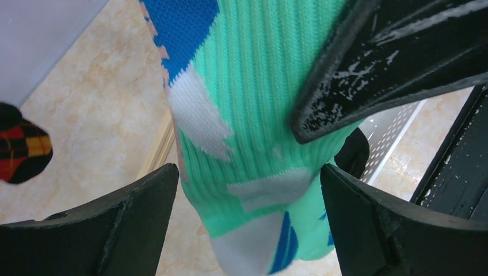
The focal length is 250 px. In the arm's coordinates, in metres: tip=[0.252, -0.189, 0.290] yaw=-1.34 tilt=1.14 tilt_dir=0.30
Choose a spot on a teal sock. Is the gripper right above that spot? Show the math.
Teal sock: at (239, 47)
Going straight down, the gripper lands at: (248, 170)
Gap right in the picture ≈ 0.009 m (as if seen from straight overhead; perspective puts the point's pixel left of the landing spot)
Gap up in the picture ≈ 0.029 m
Picture right, in the arm's axes = (cos(yaw), sin(yaw)) = (cos(-1.34), sin(-1.34)) = (0.229, -0.973)
Picture up, in the arm's axes = (-sin(yaw), cos(yaw)) = (0.973, 0.229)
Move = gap right × picture right + gap up × picture up = 0.009 × (0.229, -0.973) + 0.029 × (0.973, 0.229) = (0.030, -0.002) m
Goal = tip + move = (0.252, -0.189) + (0.030, -0.002) = (0.282, -0.191) m
Distance to move = √(0.030² + (-0.002)²) = 0.030 m
Lined up (within 0.02 m)? 0.030 ≥ 0.02, so no
